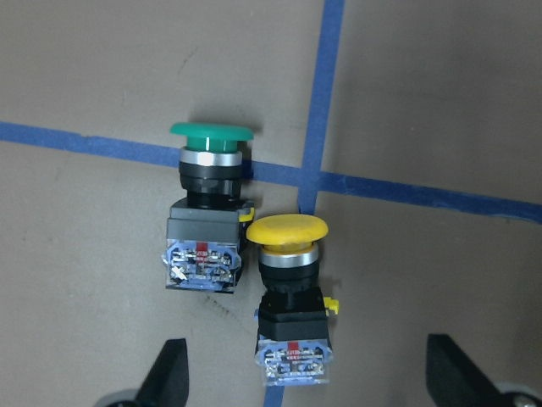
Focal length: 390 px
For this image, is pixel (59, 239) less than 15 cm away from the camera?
No.
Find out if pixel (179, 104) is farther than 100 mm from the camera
Yes.
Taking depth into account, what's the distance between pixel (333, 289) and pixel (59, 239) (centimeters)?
It's about 15.0 cm.
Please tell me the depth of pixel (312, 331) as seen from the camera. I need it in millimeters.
About 183 mm.
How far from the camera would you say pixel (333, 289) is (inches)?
8.3 in.
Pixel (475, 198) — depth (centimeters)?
20.2 cm from the camera.
